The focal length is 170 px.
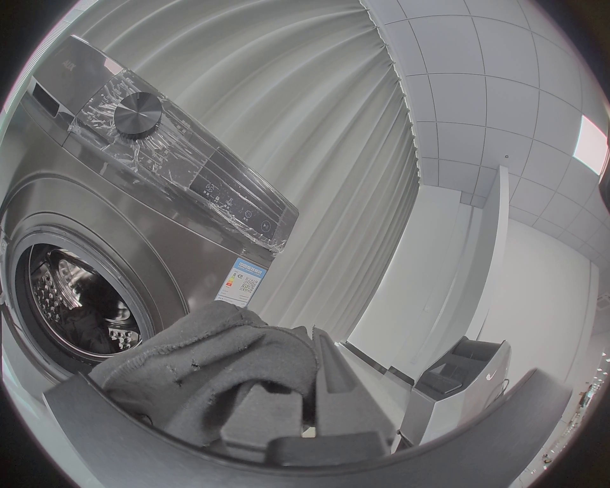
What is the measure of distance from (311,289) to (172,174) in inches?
43.11

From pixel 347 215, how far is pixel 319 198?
294 millimetres

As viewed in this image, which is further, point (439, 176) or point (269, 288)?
point (439, 176)

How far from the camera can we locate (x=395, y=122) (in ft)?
4.165

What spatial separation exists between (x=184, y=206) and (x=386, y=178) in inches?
64.62

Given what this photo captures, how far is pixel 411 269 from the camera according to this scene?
84.56 inches

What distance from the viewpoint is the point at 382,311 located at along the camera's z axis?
7.000 feet

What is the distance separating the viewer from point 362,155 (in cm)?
105.3

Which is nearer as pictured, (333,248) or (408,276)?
(333,248)

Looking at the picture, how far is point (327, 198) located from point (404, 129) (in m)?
1.520

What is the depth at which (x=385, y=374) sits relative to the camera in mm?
1710

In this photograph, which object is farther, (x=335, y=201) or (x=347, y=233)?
(x=347, y=233)

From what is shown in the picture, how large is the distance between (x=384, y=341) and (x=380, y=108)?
2.694m

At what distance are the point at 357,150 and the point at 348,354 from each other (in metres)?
2.369

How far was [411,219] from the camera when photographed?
2.375m

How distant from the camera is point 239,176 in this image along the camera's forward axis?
0.220 m

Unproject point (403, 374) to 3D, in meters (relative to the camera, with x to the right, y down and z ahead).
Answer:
(1.374, 1.809, 1.682)

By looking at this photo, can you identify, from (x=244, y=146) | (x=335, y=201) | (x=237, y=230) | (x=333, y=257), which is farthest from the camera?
(x=333, y=257)

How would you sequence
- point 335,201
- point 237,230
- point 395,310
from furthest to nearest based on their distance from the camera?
point 395,310 → point 335,201 → point 237,230

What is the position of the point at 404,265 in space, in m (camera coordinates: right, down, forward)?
(1.487, 0.332, 2.214)

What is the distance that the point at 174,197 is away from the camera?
0.167 metres

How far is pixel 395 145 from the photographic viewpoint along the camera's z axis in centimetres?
136.9

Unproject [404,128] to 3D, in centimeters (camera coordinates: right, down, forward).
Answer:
(114.4, -131.7, 146.0)
